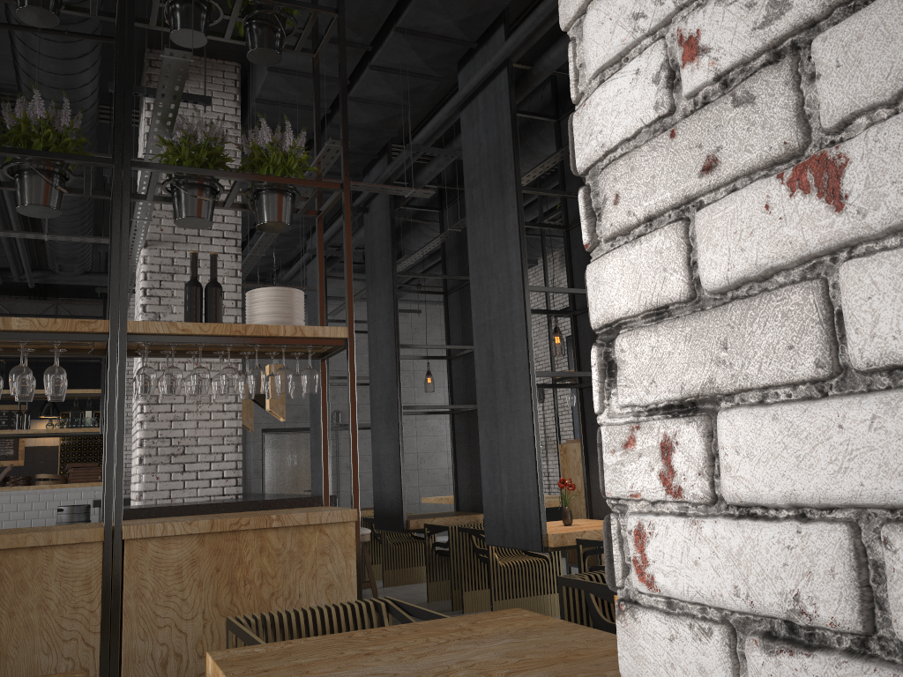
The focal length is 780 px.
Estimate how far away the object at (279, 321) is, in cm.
453.0
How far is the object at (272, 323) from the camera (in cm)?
452.7
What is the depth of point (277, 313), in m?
4.519
